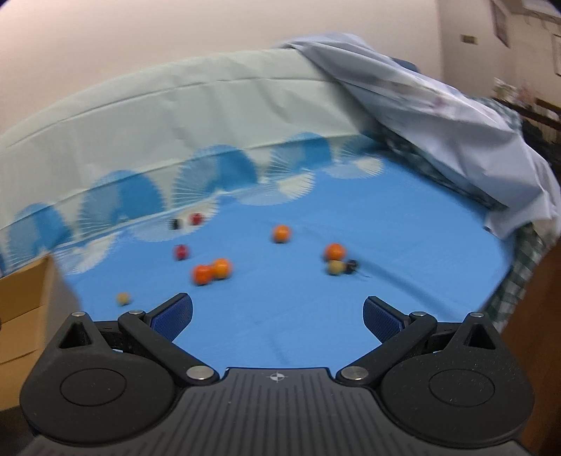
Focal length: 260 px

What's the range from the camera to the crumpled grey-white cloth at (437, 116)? Roughly 63.1 cm.
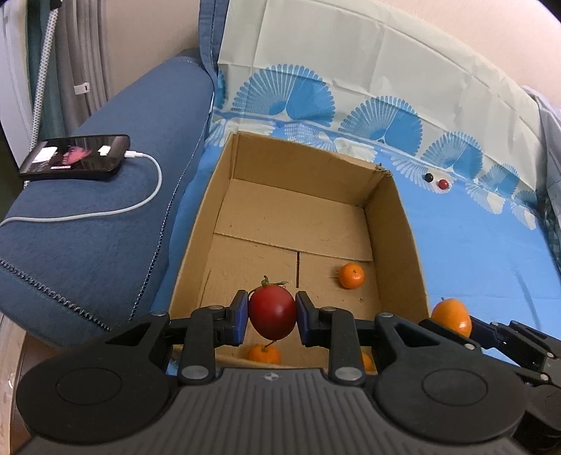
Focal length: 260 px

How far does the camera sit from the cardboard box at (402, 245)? It's about 34.8 cm away.
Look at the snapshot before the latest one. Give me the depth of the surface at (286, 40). 77.4 cm or so.
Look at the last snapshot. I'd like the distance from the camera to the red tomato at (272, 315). 13.0 cm.
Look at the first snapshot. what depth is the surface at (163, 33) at The surface at (163, 33) sits about 60.4 cm away.
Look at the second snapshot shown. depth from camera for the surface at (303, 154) Its depth is about 42.0 cm.
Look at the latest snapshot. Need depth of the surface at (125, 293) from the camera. About 26.0 cm.
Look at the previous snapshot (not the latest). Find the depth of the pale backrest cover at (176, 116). It's 64.0 cm away.
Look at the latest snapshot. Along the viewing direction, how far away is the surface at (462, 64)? Estimated at 49.4 cm.
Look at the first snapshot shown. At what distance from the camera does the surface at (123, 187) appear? Its depth is about 62.7 cm.
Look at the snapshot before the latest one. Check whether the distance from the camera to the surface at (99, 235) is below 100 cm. yes
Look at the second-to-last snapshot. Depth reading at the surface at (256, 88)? Roughly 71.1 cm from the viewpoint.
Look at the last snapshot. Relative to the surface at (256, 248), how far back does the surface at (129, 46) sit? Estimated 24.8 cm.
